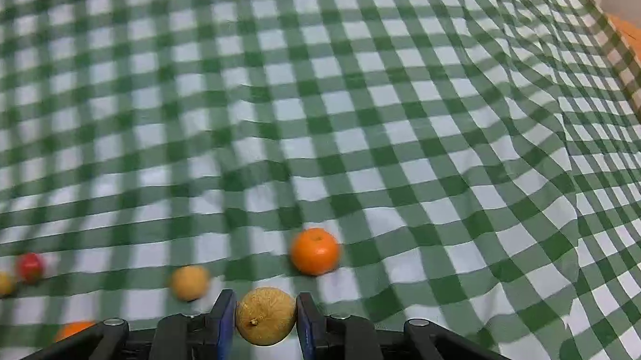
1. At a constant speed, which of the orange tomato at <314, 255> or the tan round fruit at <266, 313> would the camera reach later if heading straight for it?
the orange tomato
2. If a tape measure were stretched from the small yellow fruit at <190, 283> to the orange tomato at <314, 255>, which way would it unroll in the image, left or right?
right
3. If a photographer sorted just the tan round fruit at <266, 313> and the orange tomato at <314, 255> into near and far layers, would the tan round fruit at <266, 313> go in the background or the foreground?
the foreground
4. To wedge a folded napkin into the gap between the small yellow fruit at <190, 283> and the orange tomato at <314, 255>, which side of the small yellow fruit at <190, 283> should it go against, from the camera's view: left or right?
right
